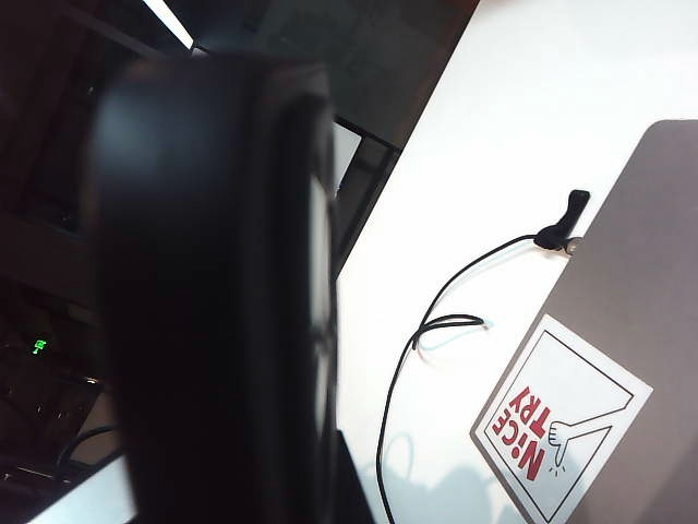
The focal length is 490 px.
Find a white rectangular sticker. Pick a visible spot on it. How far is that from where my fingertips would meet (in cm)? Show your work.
Where the fingertips would meet: pixel (308, 453), depth ≈ 9.6 cm
White rectangular sticker: pixel (565, 404), depth ≈ 26.8 cm
Ahead = object depth − fingertip depth = 26.8 − 9.6 = 17.2 cm
Right of the fingertips ≈ 12.2 cm
Down from the fingertips ≈ 4.0 cm
Distance = √(ahead² + right² + down²) = √(17.2² + 12.2² + 4.0²) = 21.5 cm
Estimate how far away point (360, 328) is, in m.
0.653
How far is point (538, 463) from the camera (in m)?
0.269
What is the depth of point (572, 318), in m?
0.290
